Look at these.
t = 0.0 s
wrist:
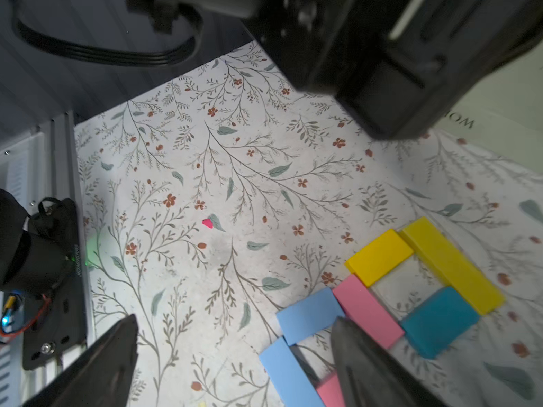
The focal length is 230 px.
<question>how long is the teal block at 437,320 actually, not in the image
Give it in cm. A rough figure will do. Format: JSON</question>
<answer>{"estimate_cm": 6}</answer>
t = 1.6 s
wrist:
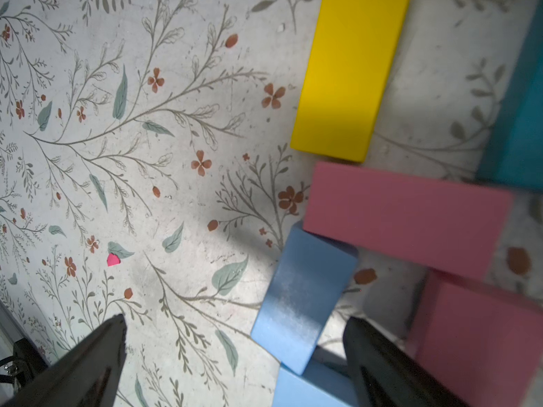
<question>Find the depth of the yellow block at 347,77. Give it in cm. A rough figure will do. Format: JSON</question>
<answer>{"estimate_cm": 9}</answer>
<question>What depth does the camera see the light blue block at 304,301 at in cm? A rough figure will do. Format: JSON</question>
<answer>{"estimate_cm": 11}</answer>
